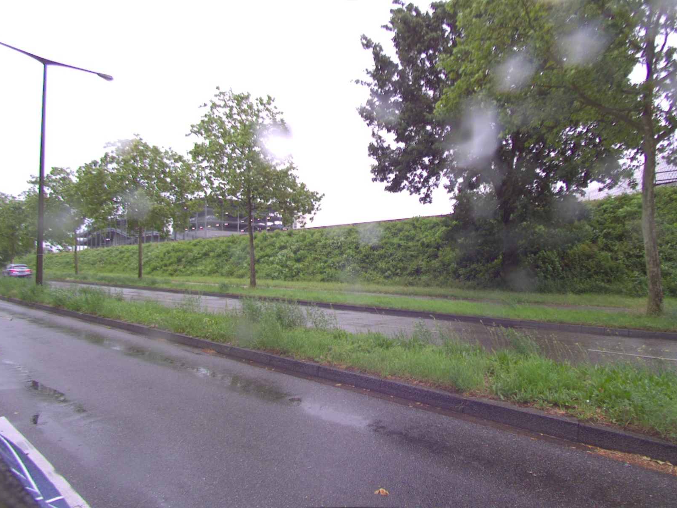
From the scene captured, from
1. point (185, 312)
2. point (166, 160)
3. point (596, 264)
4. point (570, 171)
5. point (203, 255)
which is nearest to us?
point (185, 312)

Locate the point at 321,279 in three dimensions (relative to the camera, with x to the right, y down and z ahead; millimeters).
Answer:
(-1347, 1994, 34477)

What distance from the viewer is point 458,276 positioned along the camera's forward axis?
27356mm

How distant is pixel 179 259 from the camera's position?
59174 millimetres

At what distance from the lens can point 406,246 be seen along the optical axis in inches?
1344

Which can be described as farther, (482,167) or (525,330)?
(482,167)

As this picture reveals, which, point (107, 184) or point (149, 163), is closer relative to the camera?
point (107, 184)

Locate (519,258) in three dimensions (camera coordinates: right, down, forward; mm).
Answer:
(10637, 243, 24318)

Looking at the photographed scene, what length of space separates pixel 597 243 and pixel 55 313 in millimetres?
26558

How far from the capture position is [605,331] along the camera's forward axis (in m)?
9.98

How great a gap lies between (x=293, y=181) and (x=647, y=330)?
16676mm

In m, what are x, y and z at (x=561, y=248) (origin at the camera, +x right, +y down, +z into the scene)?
(13.42, -0.33, 24.89)

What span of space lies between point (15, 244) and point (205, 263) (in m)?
31.5

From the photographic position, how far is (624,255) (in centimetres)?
2194

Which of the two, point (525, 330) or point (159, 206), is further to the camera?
point (159, 206)

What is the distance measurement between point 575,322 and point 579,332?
0.28 m

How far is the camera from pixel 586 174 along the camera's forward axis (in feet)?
61.4

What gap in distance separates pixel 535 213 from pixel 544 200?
4.67 feet

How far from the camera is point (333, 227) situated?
148ft

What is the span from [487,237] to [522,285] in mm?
3315

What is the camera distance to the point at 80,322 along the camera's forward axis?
36.5ft

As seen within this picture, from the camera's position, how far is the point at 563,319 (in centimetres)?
1088

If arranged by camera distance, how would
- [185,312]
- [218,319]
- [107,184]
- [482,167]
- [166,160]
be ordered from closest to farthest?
1. [218,319]
2. [185,312]
3. [482,167]
4. [107,184]
5. [166,160]
